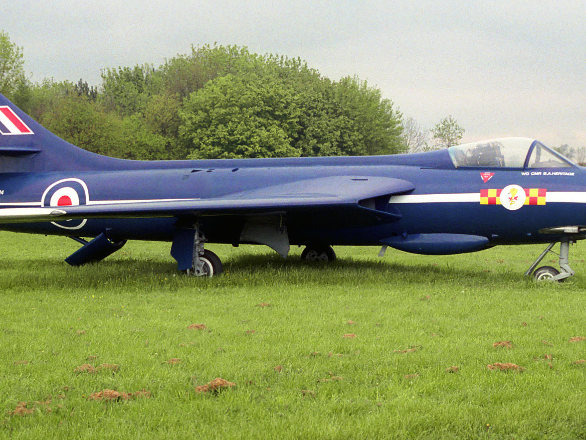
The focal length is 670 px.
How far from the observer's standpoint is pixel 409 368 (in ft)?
19.8

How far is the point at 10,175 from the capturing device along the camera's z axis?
15.1 meters

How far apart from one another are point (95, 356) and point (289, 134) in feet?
171

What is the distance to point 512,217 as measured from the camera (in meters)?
12.4

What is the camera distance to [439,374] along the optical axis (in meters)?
5.82

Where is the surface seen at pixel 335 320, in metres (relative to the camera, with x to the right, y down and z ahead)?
(0.53, 1.25, 8.34)

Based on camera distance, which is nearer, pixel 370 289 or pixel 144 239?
pixel 370 289

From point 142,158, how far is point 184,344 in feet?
181

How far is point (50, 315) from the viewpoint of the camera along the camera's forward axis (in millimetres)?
8866

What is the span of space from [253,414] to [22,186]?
1171 centimetres

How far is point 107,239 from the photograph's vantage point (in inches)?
598

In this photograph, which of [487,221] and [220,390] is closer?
[220,390]

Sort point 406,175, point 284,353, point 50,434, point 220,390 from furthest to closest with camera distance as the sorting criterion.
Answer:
point 406,175 > point 284,353 > point 220,390 > point 50,434

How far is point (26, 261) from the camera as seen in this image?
16278mm

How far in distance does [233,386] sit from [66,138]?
43.0m

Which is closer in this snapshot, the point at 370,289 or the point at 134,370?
the point at 134,370

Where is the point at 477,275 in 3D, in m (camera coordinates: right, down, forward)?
(3.59, 1.07, 13.07)

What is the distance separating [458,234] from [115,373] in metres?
8.36

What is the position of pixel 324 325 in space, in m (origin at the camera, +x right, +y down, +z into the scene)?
(0.38, 1.26, 8.02)

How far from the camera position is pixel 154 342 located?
7175 mm

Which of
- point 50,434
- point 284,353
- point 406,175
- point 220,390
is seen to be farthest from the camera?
point 406,175

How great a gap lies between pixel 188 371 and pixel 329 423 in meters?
1.84

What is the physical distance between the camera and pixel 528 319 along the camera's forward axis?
27.4ft
